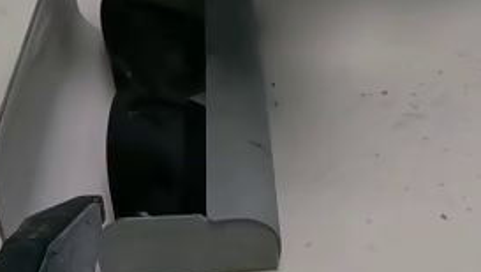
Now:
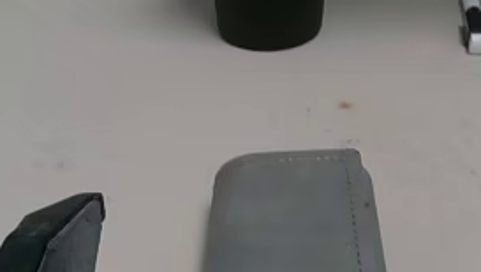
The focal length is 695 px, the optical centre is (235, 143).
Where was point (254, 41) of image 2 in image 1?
out of view
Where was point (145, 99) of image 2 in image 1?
out of view
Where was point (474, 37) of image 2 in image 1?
out of view
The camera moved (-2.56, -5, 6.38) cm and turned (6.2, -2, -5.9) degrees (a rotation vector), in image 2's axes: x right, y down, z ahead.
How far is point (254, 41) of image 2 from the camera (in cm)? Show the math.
In image 1: out of view, so can't triangulate
Estimated depth ≈ 37.7 cm
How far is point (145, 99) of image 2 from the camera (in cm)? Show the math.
In image 1: out of view, so can't triangulate
Estimated depth ≈ 34.6 cm
